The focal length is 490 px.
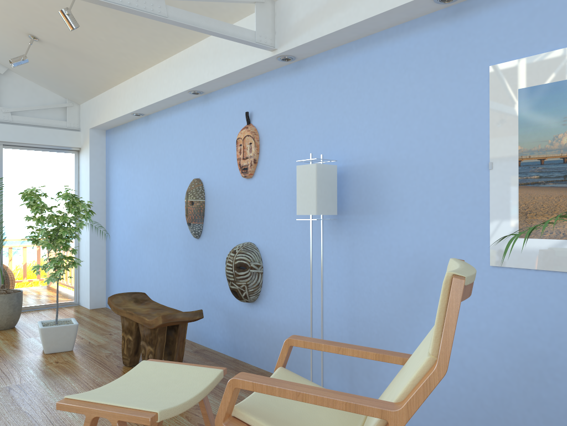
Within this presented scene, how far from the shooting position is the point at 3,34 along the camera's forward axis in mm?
4905

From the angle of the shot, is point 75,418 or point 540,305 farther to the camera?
point 75,418

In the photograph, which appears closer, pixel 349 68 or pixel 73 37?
pixel 349 68

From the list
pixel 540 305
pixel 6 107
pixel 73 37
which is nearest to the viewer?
pixel 540 305

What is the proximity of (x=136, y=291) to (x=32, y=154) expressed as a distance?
86.6 inches

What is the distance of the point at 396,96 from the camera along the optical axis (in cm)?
273

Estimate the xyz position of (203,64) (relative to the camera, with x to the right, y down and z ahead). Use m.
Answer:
(-0.64, -1.19, 3.93)

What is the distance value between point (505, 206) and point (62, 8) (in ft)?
12.4

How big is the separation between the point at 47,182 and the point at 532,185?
18.4 feet

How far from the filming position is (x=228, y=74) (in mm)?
3679

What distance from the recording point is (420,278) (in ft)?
8.56

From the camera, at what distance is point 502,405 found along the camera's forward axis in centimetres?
227

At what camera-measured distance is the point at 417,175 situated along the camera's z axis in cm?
262

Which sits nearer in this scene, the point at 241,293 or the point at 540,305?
the point at 540,305

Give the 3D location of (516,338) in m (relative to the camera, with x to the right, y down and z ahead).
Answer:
(1.05, 0.57, 2.22)

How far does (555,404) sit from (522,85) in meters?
1.39

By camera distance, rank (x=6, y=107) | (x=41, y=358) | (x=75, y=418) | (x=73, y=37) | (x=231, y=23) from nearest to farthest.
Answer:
(x=75, y=418), (x=231, y=23), (x=41, y=358), (x=73, y=37), (x=6, y=107)

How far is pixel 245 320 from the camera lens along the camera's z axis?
12.6 ft

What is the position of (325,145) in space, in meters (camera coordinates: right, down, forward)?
(0.27, -0.43, 3.16)

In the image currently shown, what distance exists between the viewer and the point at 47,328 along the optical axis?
4.03 metres

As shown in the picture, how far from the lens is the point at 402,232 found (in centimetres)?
269

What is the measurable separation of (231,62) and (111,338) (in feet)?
9.03

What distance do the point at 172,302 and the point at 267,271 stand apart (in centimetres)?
155
